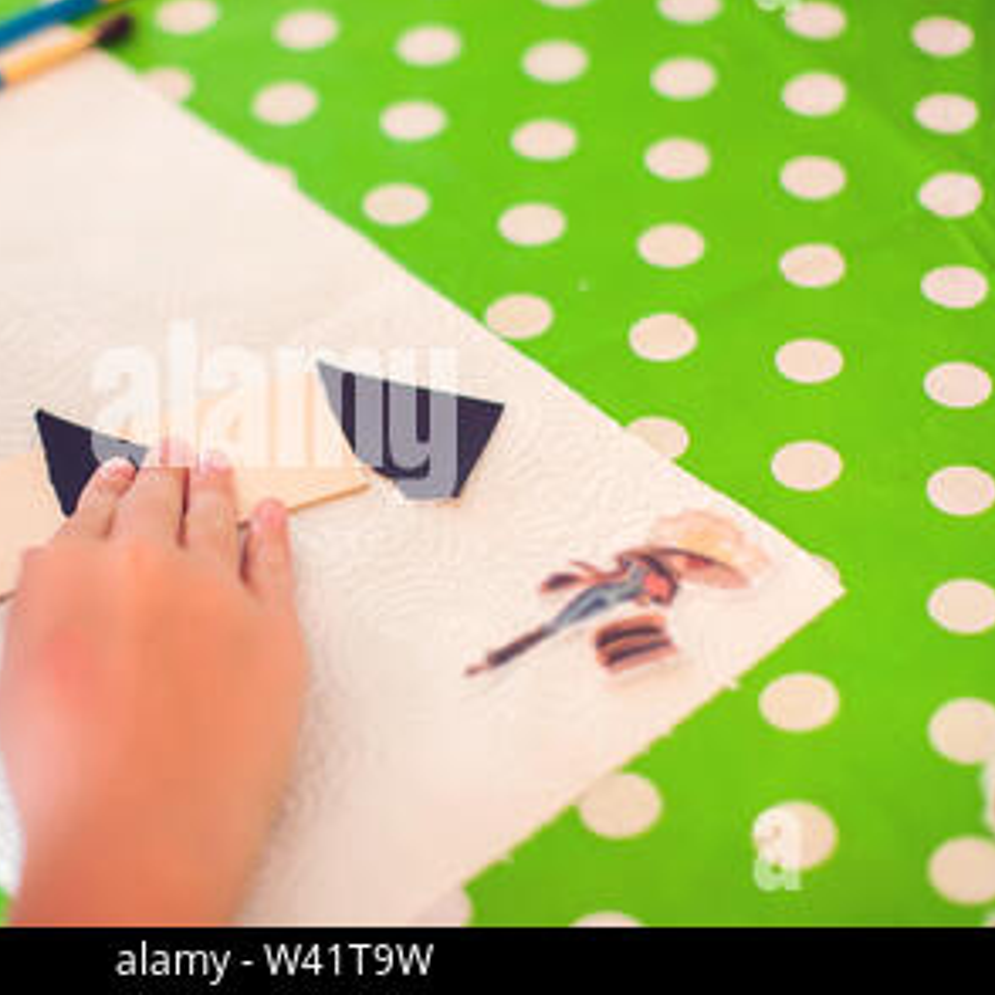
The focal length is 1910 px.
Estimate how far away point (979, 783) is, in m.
0.362
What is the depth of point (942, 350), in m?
0.419
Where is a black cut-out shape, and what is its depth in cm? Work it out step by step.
Location: (411, 431)
Edges: (323, 387), (478, 458)
Apparent span = √((478 − 323)² + (458 − 387)²) = 170 px
Actual span ≈ 3.7 cm
Depth = focal length × actual span ÷ apparent span = 1910 × 3.7 ÷ 170 = 41.6 cm
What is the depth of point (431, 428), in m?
0.414
